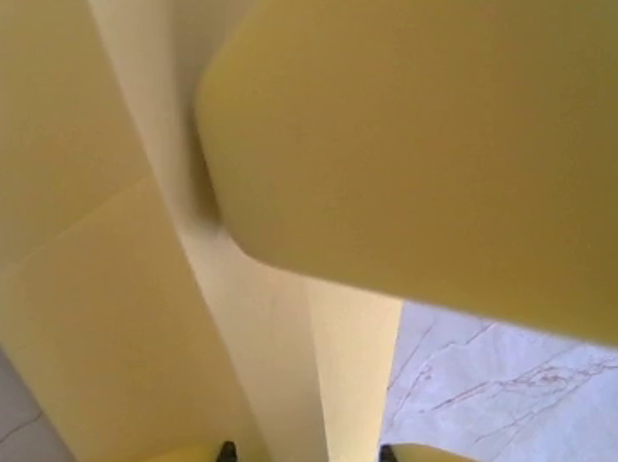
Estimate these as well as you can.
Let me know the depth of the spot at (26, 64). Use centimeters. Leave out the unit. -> 6.6
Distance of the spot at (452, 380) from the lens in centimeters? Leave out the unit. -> 13.5
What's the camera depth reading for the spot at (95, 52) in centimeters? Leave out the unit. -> 6.6
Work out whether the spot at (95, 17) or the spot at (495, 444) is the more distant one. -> spot at (495, 444)
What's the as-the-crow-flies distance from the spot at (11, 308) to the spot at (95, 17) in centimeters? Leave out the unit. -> 3.4
